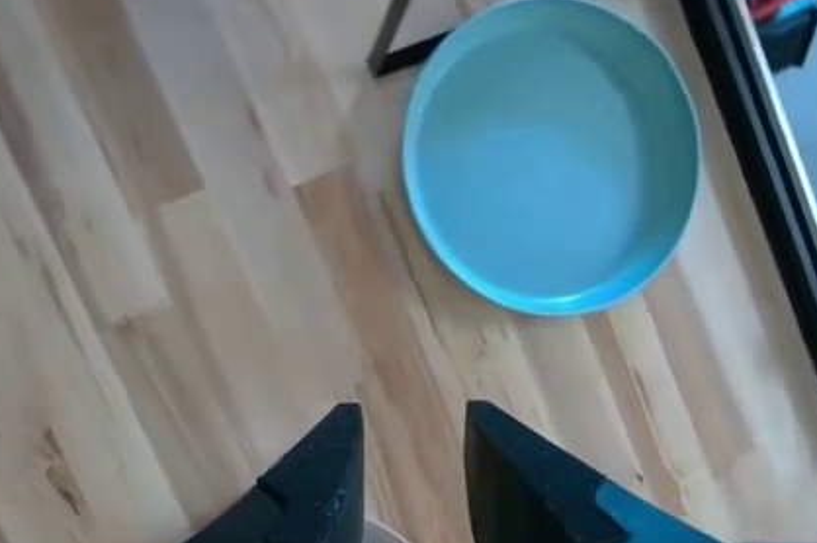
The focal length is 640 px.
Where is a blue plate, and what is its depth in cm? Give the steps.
Pixel: (552, 122)
Edges: (403, 155), (698, 155)
Apparent span = 698 - 403 = 295 px
Physical span ~ 18.4 cm
Distance = focal length * physical span / apparent span = 640 * 18.4 / 295 = 39.9 cm
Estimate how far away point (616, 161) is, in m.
0.394
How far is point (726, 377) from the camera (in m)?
0.416
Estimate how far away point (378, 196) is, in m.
0.374
